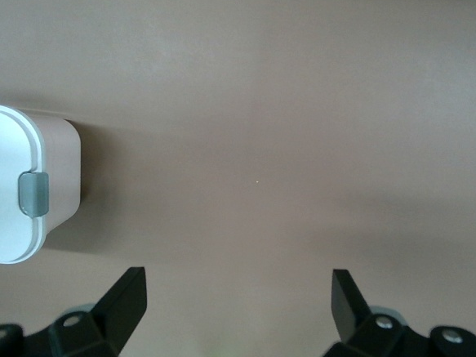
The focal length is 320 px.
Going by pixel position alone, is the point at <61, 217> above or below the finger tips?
Above.
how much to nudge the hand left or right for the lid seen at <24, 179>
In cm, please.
31 centimetres to the left.
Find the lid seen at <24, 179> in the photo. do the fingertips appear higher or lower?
Lower.
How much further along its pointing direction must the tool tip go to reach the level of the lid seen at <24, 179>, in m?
~0.27 metres.
